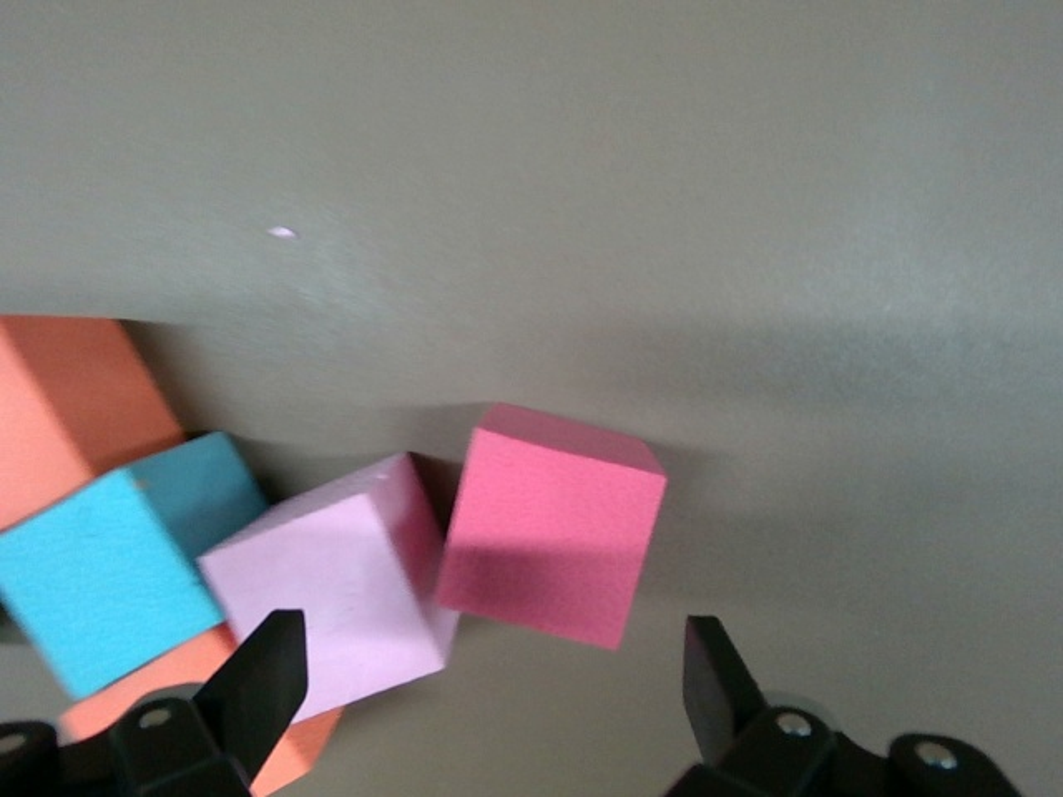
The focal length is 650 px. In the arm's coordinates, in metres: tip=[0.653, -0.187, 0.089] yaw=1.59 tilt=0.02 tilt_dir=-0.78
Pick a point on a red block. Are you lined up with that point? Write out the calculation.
Red block: pixel (557, 523)
Going straight down, the gripper lands at: (505, 591)
Offset right in the image ≈ 0.016 m
Offset up in the image ≈ 0.022 m
Image right, in the arm's axes = (cos(yaw), sin(yaw)) = (cos(1.59), sin(1.59)) = (-0.019, 1.000)
Image up, in the arm's axes = (-sin(yaw), cos(yaw)) = (-1.000, -0.019)
Move = offset right × image right + offset up × image up = 0.016 × (-0.019, 1.000) + 0.022 × (-1.000, -0.019) = (-0.022, 0.016) m
Goal = tip + move = (0.653, -0.187) + (-0.022, 0.016) = (0.631, -0.171) m
Length of the move = √((-0.022)² + 0.016²) = 0.027 m
Lined up (within 0.02 m)? 0.027 ≥ 0.02, so no
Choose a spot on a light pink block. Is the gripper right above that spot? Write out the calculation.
Light pink block: pixel (333, 581)
Going straight down, the gripper lands at: (505, 591)
Offset right in the image ≈ -0.055 m
Offset up in the image ≈ 0.003 m
Image right, in the arm's axes = (cos(yaw), sin(yaw)) = (cos(1.59), sin(1.59)) = (-0.019, 1.000)
Image up, in the arm's axes = (-sin(yaw), cos(yaw)) = (-1.000, -0.019)
Move = offset right × image right + offset up × image up = -0.055 × (-0.019, 1.000) + 0.003 × (-1.000, -0.019) = (-0.002, -0.055) m
Goal = tip + move = (0.653, -0.187) + (-0.002, -0.055) = (0.651, -0.242) m
Length of the move = √((-0.002)² + (-0.055)²) = 0.055 m
Lined up (within 0.02 m)? 0.055 ≥ 0.02, so no
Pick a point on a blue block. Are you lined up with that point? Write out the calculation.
Blue block: pixel (110, 565)
Going straight down, the gripper lands at: (505, 591)
Offset right in the image ≈ -0.127 m
Offset up in the image ≈ 0.009 m
Image right, in the arm's axes = (cos(yaw), sin(yaw)) = (cos(1.59), sin(1.59)) = (-0.019, 1.000)
Image up, in the arm's axes = (-sin(yaw), cos(yaw)) = (-1.000, -0.019)
Move = offset right × image right + offset up × image up = -0.127 × (-0.019, 1.000) + 0.009 × (-1.000, -0.019) = (-0.007, -0.127) m
Goal = tip + move = (0.653, -0.187) + (-0.007, -0.127) = (0.646, -0.314) m
Length of the move = √((-0.007)² + (-0.127)²) = 0.127 m
Lined up (within 0.02 m)? 0.127 ≥ 0.02, so no
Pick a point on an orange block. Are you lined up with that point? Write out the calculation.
Orange block: pixel (67, 407)
Going straight down, the gripper lands at: (505, 591)
Offset right in the image ≈ -0.144 m
Offset up in the image ≈ 0.060 m
Image right, in the arm's axes = (cos(yaw), sin(yaw)) = (cos(1.59), sin(1.59)) = (-0.019, 1.000)
Image up, in the arm's axes = (-sin(yaw), cos(yaw)) = (-1.000, -0.019)
Move = offset right × image right + offset up × image up = -0.144 × (-0.019, 1.000) + 0.060 × (-1.000, -0.019) = (-0.057, -0.145) m
Goal = tip + move = (0.653, -0.187) + (-0.057, -0.145) = (0.596, -0.332) m
Length of the move = √((-0.057)² + (-0.145)²) = 0.156 m
Lined up (within 0.02 m)? 0.156 ≥ 0.02, so no
